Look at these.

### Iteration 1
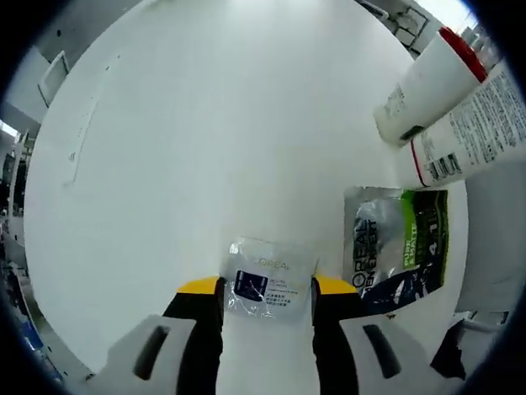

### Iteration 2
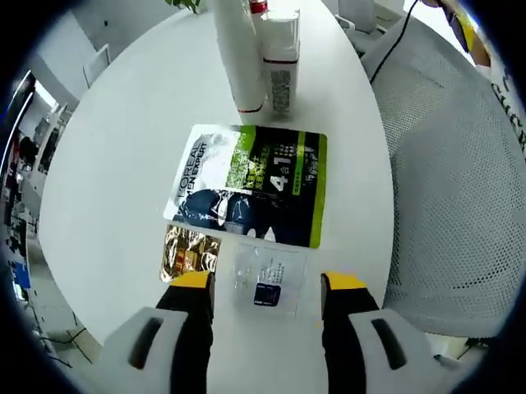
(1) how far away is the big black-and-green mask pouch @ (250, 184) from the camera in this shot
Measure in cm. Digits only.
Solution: 16.4
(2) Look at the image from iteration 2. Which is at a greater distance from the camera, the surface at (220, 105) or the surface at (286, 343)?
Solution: surface at (220, 105)
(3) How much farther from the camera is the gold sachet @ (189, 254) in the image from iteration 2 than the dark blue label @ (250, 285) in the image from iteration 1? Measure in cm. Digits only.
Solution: 3.4
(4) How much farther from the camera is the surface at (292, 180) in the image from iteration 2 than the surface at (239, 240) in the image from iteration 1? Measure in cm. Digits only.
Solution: 3.8
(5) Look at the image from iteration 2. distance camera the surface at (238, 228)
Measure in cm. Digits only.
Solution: 15.5
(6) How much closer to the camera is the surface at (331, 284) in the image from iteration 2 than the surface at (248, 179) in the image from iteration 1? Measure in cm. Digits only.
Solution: 5.0
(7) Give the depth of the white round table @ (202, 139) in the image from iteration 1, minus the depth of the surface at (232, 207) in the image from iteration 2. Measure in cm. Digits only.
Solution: -2.3
